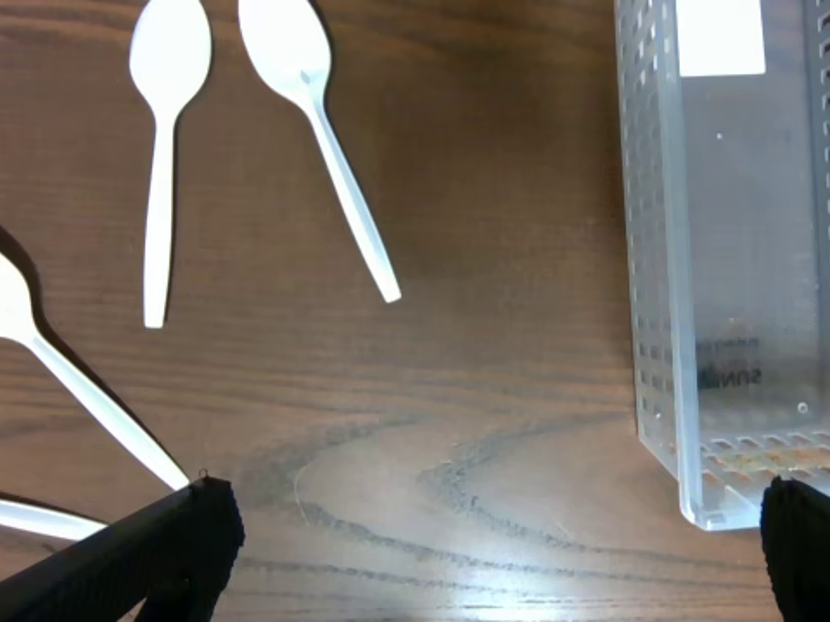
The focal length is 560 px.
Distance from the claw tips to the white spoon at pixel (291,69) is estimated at 260 mm.
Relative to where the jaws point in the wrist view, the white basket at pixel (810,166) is 10 mm up.
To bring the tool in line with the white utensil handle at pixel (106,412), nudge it left.
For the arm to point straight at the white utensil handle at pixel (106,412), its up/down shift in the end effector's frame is 93 mm down.
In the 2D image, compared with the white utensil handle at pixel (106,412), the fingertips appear lower.
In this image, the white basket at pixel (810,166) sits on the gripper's right.
